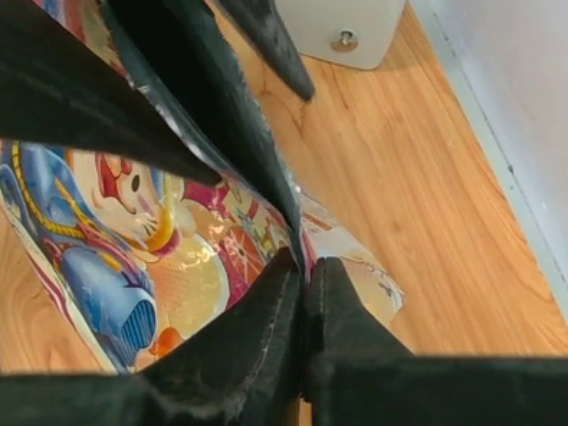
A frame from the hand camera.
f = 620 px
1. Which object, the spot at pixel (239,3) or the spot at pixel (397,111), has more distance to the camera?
The spot at pixel (397,111).
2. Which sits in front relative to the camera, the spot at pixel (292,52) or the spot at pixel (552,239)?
The spot at pixel (292,52).
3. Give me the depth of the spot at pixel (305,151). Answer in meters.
Roughly 0.468 m.
